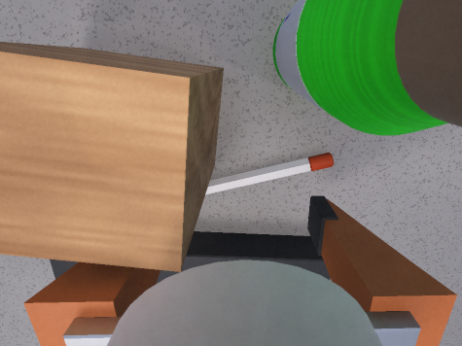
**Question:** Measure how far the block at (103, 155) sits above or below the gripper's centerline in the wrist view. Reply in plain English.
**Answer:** Just 2.0 inches up.

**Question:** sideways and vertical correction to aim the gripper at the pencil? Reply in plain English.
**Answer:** 0.7 inches to the right and 0.5 inches up to line up with the pencil.

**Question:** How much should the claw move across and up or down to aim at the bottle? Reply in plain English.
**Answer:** Slide 0.9 inches to the right and 2.9 inches up.

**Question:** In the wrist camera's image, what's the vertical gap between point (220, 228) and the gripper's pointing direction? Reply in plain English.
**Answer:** About 1.2 inches down.

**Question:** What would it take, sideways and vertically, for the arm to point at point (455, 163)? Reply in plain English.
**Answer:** Translate 5.1 inches to the right and 0.7 inches up.

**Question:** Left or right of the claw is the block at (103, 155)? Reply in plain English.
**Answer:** Looks like left.

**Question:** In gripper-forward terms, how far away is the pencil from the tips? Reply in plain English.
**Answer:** That'd be 0.8 inches.

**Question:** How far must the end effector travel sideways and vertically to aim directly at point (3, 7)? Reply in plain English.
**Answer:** I'd say 4.6 inches to the left and 3.9 inches up.

